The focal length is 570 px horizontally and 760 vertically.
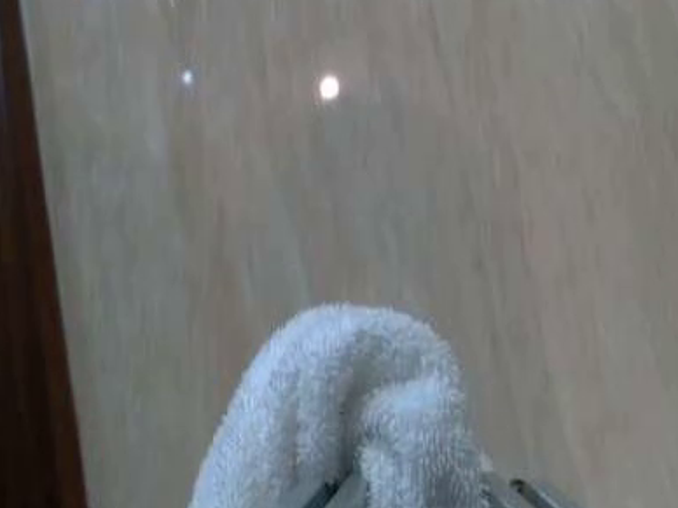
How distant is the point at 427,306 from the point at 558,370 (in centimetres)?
7.0

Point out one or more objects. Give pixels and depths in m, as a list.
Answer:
- towel (345, 414): 0.168 m

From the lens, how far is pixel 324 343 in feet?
0.567

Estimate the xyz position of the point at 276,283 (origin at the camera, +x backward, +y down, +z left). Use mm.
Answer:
(-292, 11, 31)

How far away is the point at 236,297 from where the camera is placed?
0.962ft

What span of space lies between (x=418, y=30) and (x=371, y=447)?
19.5 cm

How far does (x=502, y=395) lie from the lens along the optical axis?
276 millimetres

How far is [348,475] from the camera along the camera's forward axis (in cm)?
16.2

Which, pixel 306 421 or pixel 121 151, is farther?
pixel 121 151

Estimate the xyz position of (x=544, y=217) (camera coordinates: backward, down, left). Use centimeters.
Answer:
(-28.4, -1.4, -10.6)

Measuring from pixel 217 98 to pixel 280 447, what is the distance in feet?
0.598

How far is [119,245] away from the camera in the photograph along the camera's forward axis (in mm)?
304

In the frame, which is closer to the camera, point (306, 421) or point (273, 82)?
point (306, 421)

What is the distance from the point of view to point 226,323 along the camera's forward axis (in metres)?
0.293

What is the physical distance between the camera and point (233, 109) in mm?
306

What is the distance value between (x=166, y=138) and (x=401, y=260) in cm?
13.2

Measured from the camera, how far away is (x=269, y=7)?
31.1 cm
